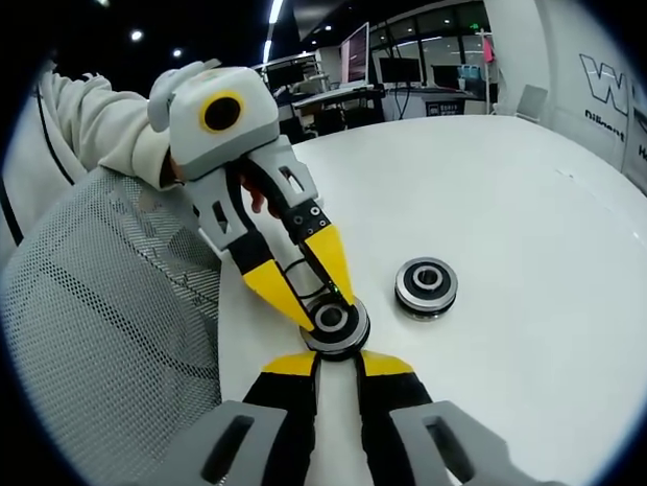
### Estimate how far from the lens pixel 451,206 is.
approx. 20.7 cm

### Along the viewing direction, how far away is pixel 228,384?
approx. 11.9 cm

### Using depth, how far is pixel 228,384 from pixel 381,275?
approx. 13.8 cm

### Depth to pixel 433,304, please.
approx. 11.4 cm

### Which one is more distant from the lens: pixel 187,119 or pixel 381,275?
pixel 381,275

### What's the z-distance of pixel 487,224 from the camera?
approx. 17.4 cm

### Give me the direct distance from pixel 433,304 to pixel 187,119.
approx. 17.8 cm

